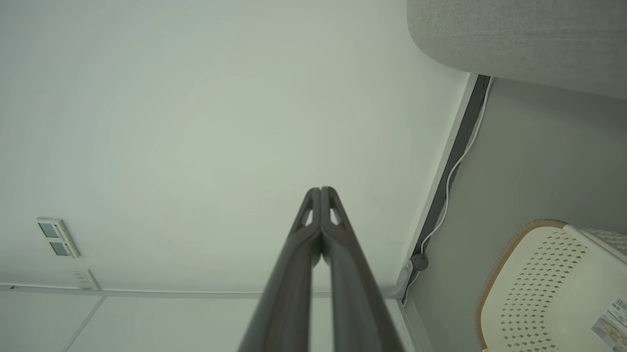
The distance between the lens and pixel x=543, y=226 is 32.0 centimeters.
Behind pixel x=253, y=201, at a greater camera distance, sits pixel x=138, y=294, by 10.7 centimeters.
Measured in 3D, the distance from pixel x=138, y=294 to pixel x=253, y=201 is 54.9 centimeters.
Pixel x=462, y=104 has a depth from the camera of 57.9 centimeters.
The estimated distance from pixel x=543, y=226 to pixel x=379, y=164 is 38.6 centimeters.
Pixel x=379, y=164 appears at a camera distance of 67.0 centimeters.
